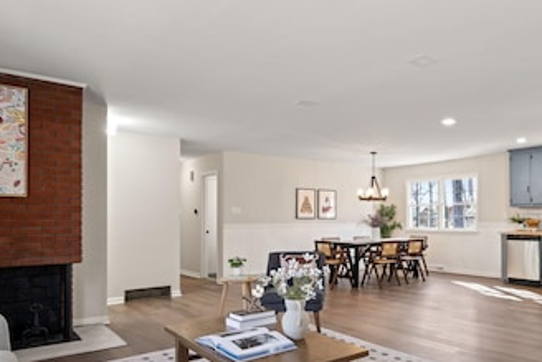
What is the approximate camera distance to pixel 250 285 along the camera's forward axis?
507 cm

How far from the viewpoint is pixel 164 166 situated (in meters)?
7.19

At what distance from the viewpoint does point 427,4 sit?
2.68m

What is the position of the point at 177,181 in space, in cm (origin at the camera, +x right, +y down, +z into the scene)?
(-129, 3, 725)

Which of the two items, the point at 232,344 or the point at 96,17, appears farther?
the point at 96,17

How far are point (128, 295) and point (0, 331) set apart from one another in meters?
4.01

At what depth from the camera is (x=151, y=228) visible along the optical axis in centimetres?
704

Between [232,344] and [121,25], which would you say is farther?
[121,25]

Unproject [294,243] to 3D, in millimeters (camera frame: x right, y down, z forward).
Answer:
(557, 1317, 9482)

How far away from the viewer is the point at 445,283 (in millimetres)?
7506

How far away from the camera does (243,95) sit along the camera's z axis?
4.92 metres

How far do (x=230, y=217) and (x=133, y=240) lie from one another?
212cm

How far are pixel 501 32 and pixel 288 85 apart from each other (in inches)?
82.2

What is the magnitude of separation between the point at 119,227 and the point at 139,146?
117 centimetres

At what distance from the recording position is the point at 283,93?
479 cm

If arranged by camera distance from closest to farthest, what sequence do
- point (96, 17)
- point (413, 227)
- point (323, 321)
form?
1. point (96, 17)
2. point (323, 321)
3. point (413, 227)

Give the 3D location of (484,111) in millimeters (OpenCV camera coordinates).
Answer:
(2533, -832, 5041)

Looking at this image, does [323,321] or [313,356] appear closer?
[313,356]

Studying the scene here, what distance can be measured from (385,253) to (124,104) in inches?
188

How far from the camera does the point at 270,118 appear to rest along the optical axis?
19.3ft

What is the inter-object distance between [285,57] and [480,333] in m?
3.21

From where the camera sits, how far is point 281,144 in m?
7.87

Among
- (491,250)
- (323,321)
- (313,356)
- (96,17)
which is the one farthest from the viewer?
(491,250)
